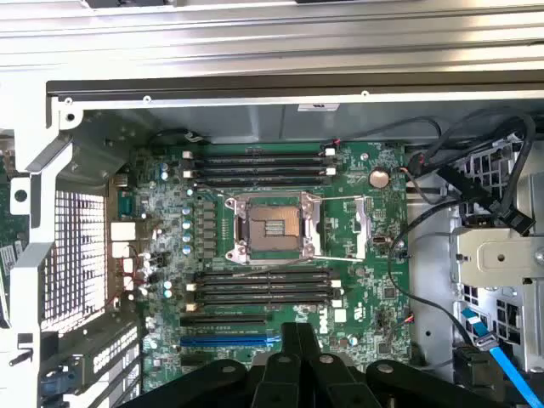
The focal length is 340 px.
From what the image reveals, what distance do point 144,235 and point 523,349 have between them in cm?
36.6

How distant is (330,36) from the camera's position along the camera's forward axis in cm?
37.9

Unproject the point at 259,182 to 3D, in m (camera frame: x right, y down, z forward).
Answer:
(-0.012, -0.027, 0.358)

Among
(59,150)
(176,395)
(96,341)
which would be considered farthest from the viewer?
(96,341)

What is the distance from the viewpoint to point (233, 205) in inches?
14.12

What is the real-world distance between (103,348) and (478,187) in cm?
37.1

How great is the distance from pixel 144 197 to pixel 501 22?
0.44 m

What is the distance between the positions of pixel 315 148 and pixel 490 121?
0.16 m

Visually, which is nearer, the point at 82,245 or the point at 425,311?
the point at 82,245

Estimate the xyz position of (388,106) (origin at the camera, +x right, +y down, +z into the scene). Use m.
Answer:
(0.085, -0.073, 0.241)

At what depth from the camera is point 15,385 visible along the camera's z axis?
0.20m

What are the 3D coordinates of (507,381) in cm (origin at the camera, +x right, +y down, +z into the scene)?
(20.2, 14.8, 28.3)

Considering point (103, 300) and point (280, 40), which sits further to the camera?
point (280, 40)

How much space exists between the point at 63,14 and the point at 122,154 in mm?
220

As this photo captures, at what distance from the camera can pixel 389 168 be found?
359 millimetres

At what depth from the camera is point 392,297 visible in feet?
1.16

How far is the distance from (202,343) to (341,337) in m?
0.14

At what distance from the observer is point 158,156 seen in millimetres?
361

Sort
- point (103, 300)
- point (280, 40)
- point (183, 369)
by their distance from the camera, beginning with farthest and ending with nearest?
point (280, 40) > point (183, 369) > point (103, 300)

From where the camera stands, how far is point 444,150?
1.171 ft

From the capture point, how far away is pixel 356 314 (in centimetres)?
35.3

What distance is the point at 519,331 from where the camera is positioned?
27.9 centimetres
